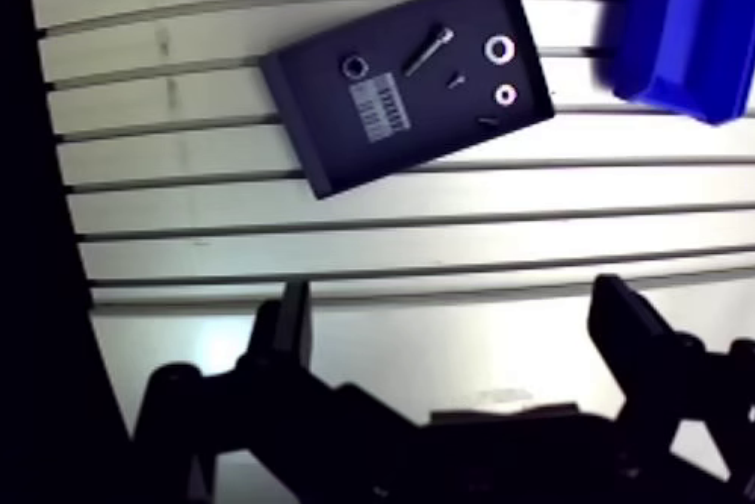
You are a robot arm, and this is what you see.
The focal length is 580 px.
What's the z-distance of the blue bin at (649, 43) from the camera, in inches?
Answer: 16 inches
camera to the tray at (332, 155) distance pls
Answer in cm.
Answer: 49 centimeters
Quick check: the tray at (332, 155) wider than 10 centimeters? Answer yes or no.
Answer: yes
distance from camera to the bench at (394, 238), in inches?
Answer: 21 inches
